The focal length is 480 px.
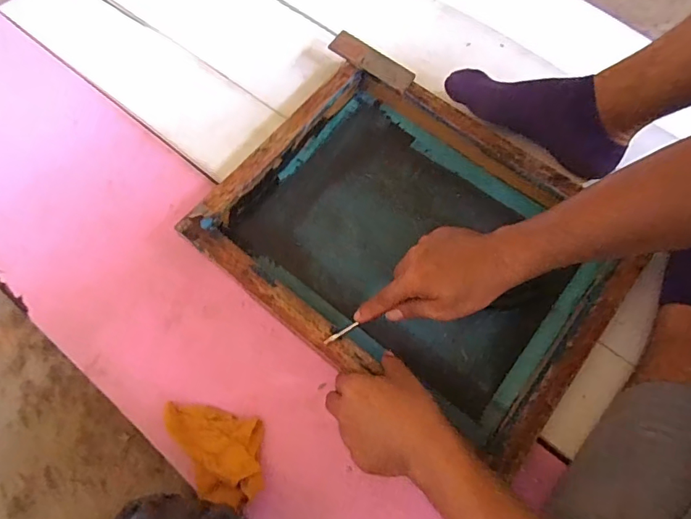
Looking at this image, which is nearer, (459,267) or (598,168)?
(459,267)

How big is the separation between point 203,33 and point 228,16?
0.048 metres

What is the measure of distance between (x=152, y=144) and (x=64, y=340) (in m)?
0.271

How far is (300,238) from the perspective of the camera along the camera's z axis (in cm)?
58.8

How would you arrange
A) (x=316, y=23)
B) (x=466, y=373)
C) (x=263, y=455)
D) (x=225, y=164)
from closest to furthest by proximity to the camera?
(x=263, y=455)
(x=466, y=373)
(x=225, y=164)
(x=316, y=23)

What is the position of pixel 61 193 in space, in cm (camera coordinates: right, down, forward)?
(-35.8, -8.3, 59.6)

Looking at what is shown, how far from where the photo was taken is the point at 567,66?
0.675 metres

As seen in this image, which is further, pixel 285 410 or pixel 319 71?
pixel 319 71

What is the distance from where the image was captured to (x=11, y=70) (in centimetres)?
66.2

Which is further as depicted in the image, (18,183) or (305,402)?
(18,183)

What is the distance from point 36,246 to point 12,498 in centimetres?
28.0

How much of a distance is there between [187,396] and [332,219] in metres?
0.267

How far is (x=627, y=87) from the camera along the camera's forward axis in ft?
1.702

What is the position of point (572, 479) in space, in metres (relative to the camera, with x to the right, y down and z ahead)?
(0.218, 0.211, 0.462)

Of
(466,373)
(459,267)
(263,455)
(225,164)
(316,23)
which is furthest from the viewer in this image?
(316,23)

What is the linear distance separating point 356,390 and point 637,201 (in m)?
0.289

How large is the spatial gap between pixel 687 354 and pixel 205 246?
0.545 m

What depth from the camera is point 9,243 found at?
576mm

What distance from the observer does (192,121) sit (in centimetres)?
65.1

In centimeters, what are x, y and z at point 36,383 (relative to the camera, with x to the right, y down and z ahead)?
(-35.4, 14.2, 54.1)

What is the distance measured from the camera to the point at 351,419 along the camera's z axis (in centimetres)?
43.0

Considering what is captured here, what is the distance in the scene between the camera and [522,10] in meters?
0.697

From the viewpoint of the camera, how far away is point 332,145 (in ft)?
2.063
